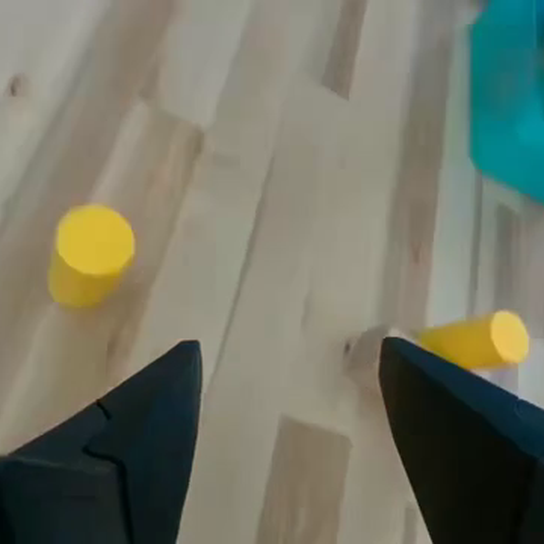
Q1. how far do the fingers have to go forward to get to the yellow cylinder located at [94, 251]
Round it.
A1. 8 cm

Q2. Does the yellow cylinder located at [94, 251] sit on the left-hand side of the gripper in this picture? Yes or no?
A2. yes

